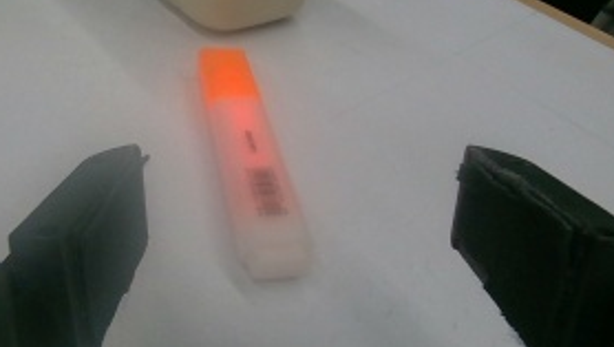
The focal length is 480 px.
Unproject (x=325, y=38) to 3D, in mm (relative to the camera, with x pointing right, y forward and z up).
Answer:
(11, 292, 82)

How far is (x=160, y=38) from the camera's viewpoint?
0.25 meters

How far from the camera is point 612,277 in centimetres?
7.2

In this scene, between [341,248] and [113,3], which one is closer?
[341,248]

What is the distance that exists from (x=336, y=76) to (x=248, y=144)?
101 mm

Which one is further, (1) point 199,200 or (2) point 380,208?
(2) point 380,208

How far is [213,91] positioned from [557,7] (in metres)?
1.64

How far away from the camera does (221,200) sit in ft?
0.59

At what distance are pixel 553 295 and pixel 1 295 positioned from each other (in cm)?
7.8

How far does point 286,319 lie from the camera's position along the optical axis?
0.503ft

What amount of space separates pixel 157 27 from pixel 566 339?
0.785ft

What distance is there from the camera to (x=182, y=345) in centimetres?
13.8

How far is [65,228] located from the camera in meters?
0.06

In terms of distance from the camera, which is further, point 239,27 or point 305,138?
point 239,27

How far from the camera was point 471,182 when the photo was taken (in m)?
0.10

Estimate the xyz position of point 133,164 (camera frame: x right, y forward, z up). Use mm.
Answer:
(-33, 88, 2)

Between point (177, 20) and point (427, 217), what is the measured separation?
172 mm

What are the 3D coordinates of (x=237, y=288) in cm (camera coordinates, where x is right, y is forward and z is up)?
(-2.3, 15.6, -3.8)

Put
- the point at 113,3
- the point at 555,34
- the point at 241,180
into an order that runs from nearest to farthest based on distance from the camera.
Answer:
the point at 241,180
the point at 113,3
the point at 555,34

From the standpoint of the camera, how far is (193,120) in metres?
0.21

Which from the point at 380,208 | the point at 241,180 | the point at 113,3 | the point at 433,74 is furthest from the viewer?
the point at 433,74

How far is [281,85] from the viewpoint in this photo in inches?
9.68
